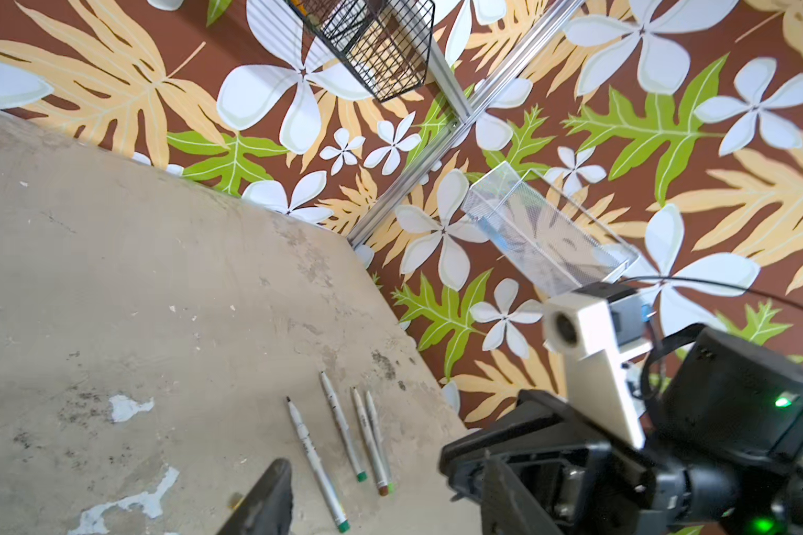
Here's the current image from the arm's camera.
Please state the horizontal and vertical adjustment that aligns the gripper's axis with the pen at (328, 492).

Go 5.5 cm to the left and 24.0 cm down.

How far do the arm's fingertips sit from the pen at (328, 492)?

Close to 29.4 cm.

